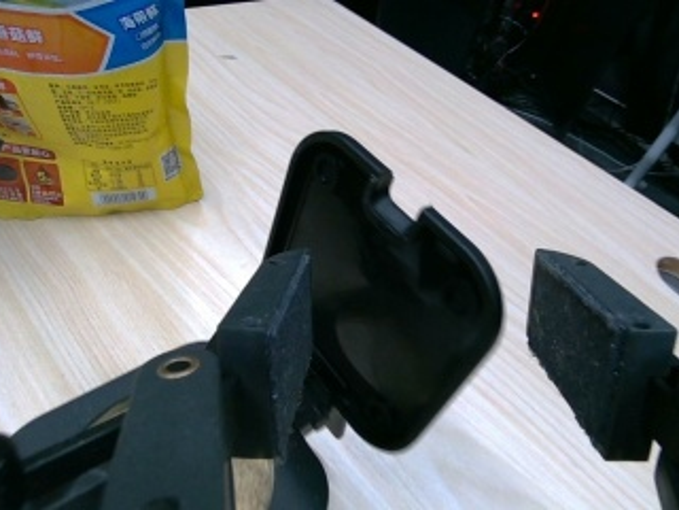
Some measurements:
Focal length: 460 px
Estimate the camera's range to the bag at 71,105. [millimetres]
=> 235 millimetres.
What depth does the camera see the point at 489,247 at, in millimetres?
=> 341 millimetres.
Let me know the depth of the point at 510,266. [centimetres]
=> 33.1 centimetres.
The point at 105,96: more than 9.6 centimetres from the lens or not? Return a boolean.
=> True
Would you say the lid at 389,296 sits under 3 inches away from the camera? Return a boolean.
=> False
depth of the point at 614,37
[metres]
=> 1.467 metres.
